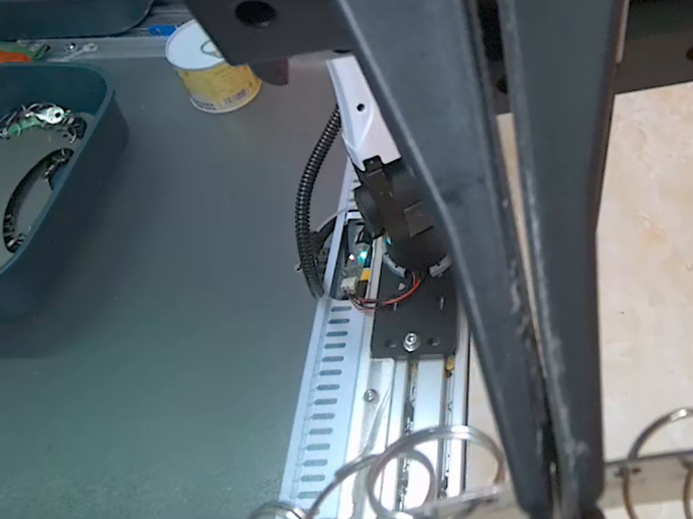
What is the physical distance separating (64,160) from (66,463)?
28.5 cm

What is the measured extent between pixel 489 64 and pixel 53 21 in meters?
0.90

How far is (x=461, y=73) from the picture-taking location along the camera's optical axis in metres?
0.08

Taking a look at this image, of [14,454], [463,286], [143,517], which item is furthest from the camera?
[14,454]

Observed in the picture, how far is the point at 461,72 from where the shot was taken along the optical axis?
0.08 metres

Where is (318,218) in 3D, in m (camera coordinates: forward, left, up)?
(0.680, 0.019, 0.039)

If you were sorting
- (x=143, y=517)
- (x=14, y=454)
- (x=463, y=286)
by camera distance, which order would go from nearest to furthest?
1. (x=463, y=286)
2. (x=143, y=517)
3. (x=14, y=454)

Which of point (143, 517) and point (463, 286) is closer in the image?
point (463, 286)

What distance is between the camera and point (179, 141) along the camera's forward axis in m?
0.78

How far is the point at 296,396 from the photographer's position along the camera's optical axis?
59.8 cm

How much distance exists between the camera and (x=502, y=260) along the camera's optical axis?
0.08 metres

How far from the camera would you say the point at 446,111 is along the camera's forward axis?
84 millimetres

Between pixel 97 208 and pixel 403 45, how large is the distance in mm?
694

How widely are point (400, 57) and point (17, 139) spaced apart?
0.78 m

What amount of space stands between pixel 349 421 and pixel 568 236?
50.9cm

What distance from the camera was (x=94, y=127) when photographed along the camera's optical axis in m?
0.72

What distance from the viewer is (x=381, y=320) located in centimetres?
60.5

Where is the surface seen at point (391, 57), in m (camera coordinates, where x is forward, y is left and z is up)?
(0.085, -0.006, 0.024)

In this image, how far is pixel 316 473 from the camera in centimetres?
56.2

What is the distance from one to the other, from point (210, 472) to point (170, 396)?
0.07 meters

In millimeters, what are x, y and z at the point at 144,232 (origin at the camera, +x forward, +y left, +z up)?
(723, 173, 29)

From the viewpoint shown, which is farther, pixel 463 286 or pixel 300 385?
pixel 300 385
